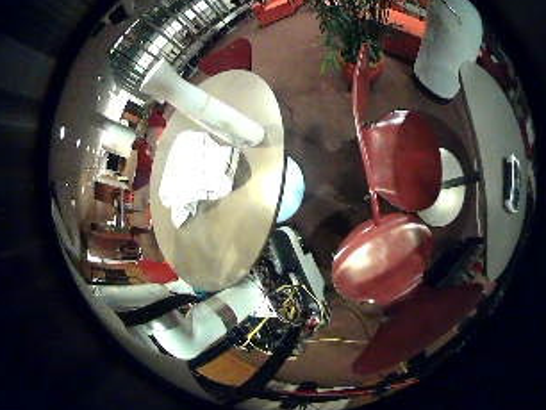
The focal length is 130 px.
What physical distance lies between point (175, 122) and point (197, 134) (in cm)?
37.3

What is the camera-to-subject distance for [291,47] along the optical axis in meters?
1.00

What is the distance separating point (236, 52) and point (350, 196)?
123.9 cm

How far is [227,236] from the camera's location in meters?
0.35

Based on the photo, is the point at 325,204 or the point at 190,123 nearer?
the point at 190,123

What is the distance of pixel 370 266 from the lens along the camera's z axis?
52.9 cm

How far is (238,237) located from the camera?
1.092 ft

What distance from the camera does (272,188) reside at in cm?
28.4

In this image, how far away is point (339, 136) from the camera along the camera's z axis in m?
0.87

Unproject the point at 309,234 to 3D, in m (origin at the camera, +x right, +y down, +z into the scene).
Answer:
(0.275, 0.234, 1.031)

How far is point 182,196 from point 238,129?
1.019 feet

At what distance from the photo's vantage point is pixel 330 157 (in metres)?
0.92

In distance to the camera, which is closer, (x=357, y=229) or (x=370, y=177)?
(x=370, y=177)

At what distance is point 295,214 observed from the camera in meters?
1.07

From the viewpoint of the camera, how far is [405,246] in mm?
442

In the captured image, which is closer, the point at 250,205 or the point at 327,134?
the point at 250,205

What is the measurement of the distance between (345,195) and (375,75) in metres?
0.97

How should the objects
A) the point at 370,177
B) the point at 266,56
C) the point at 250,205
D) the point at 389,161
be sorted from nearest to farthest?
1. the point at 370,177
2. the point at 250,205
3. the point at 389,161
4. the point at 266,56

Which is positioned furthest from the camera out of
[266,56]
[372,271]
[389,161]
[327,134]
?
[266,56]

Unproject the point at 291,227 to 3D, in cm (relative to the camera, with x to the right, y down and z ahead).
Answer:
(14.6, 18.2, 109.3)

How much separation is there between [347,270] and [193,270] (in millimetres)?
636

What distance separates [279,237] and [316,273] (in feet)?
1.38

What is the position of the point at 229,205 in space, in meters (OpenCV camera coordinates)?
(-0.111, 0.005, 0.344)
